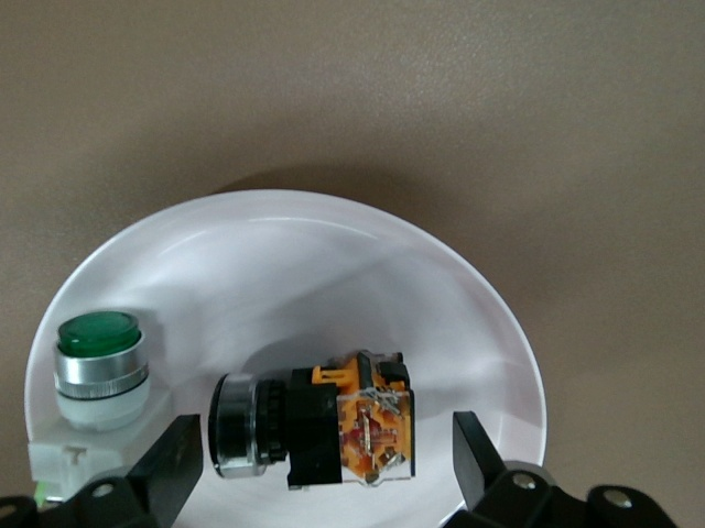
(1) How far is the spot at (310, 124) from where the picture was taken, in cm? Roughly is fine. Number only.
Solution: 14
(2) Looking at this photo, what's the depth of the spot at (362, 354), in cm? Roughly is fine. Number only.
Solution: 16
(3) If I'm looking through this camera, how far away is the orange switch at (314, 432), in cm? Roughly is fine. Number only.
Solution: 14
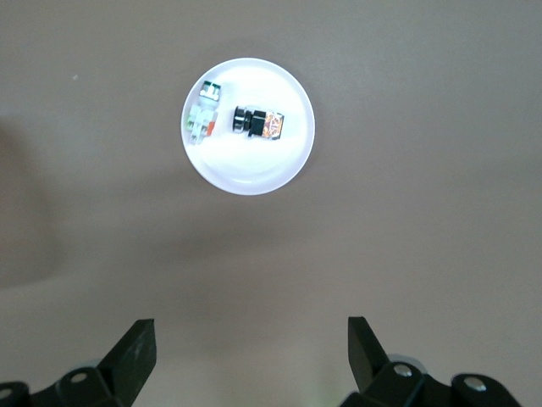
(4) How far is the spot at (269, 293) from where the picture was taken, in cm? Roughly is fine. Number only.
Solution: 53
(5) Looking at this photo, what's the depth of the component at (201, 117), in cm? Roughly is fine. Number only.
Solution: 43
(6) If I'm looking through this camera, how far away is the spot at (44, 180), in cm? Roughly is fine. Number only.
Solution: 49
